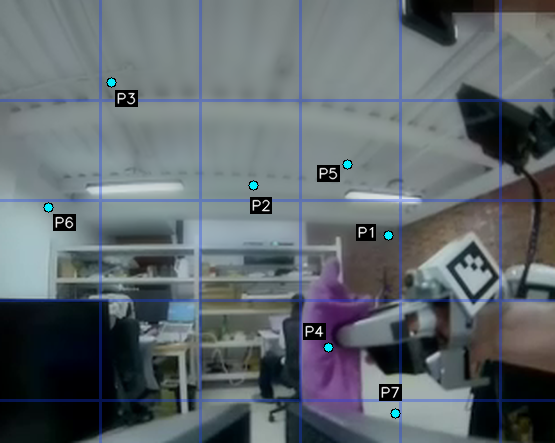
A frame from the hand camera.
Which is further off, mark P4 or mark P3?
Mark P3
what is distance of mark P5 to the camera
Approximately 3.40 m
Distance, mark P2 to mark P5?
Approximately 1.24 m
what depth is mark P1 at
Approximately 5.02 m
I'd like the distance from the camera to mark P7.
Approximately 1.93 m
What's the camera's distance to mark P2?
Approximately 3.66 m
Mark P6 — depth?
Approximately 2.67 m
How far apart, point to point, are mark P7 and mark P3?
Approximately 3.64 m
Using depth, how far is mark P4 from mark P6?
Approximately 3.73 m
